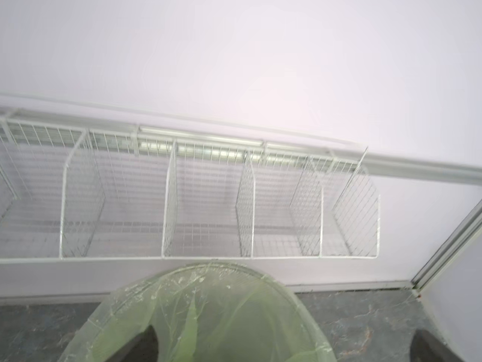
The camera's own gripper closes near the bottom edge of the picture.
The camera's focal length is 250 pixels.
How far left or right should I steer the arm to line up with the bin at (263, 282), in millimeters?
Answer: left: 16 mm
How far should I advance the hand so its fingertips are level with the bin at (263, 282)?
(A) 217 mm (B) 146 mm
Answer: A
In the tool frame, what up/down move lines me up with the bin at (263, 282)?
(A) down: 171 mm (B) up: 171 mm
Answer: A
